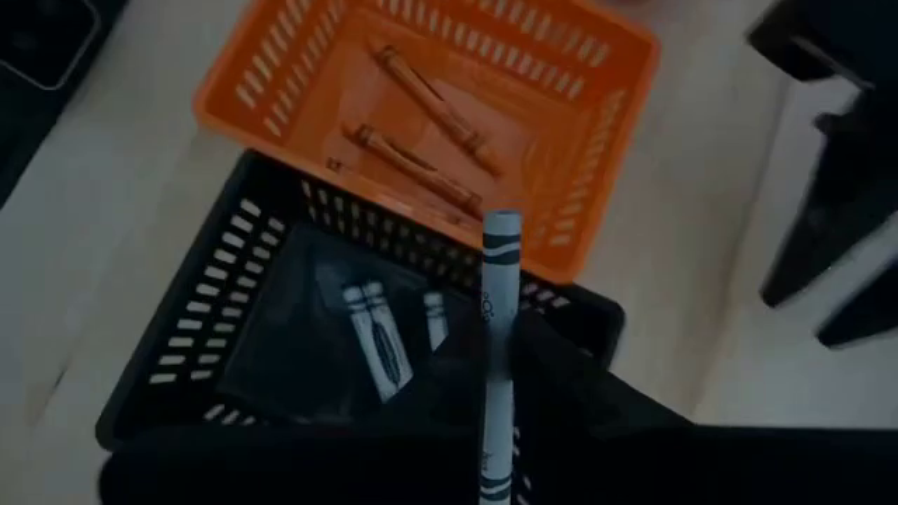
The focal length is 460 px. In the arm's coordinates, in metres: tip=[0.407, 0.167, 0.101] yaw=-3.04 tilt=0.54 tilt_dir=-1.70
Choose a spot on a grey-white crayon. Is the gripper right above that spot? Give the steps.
Grey-white crayon: at (494, 324)
Going straight down, the gripper lands at: (446, 330)
Offset right in the image ≈ -0.003 m
Offset up in the image ≈ 0.001 m
Image right, in the arm's axes = (cos(yaw), sin(yaw)) = (cos(-3.04), sin(-3.04)) = (-0.995, -0.101)
Image up, in the arm's axes = (-sin(yaw), cos(yaw)) = (0.101, -0.995)
Move = offset right · image right + offset up · image up = -0.003 · (-0.995, -0.101) + 0.001 · (0.101, -0.995) = (0.003, -0.001) m
New position = tip + move = (0.407, 0.167) + (0.003, -0.001) = (0.410, 0.166) m
Length of the move = √(0.003² + (-0.001)²) = 0.003 m
Lined up (within 0.02 m)? 0.003 < 0.02, so yes
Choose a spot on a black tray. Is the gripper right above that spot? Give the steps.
Black tray: at (183, 351)
Going straight down, the gripper lands at: (446, 330)
Offset right in the image ≈ -0.099 m
Offset up in the image ≈ -0.007 m
Image right, in the arm's axes = (cos(yaw), sin(yaw)) = (cos(-3.04), sin(-3.04)) = (-0.995, -0.101)
Image up, in the arm's axes = (-sin(yaw), cos(yaw)) = (0.101, -0.995)
Move = offset right · image right + offset up · image up = -0.099 · (-0.995, -0.101) + (-0.007) · (0.101, -0.995) = (0.098, 0.017) m
New position = tip + move = (0.407, 0.167) + (0.098, 0.017) = (0.505, 0.184) m
Length of the move = √(0.098² + 0.017²) = 0.099 m
Lined up (within 0.02 m)? 0.099 ≥ 0.02, so no
